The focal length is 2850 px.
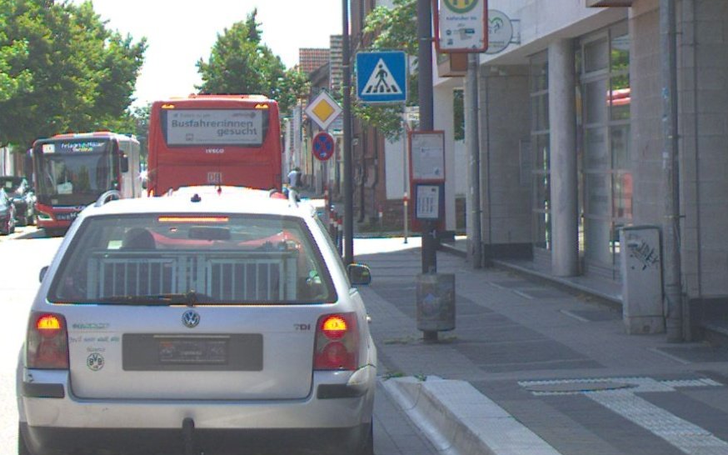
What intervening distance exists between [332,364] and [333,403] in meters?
0.19

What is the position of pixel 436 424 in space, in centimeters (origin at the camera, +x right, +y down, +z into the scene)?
(46, 126, 1841)

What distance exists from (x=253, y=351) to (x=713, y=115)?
12673 millimetres

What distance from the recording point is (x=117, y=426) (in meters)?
12.8

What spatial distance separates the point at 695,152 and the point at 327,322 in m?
12.4

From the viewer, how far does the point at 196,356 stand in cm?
1285

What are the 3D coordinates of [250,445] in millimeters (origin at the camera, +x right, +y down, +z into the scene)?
(-510, 973, 12806)

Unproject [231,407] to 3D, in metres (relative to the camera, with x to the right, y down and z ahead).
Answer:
(-0.60, 0.81, 12.85)

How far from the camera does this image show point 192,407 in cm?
1286

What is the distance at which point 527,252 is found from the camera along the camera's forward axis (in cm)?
4508

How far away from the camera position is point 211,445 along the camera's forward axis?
1277cm

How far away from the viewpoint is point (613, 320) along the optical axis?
28781mm

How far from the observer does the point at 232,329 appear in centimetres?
1285

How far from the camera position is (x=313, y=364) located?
42.3 feet

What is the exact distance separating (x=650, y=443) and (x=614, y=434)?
574 millimetres

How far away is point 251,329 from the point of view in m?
12.8

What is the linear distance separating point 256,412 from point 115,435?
2.12 ft

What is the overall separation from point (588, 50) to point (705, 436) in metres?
21.5
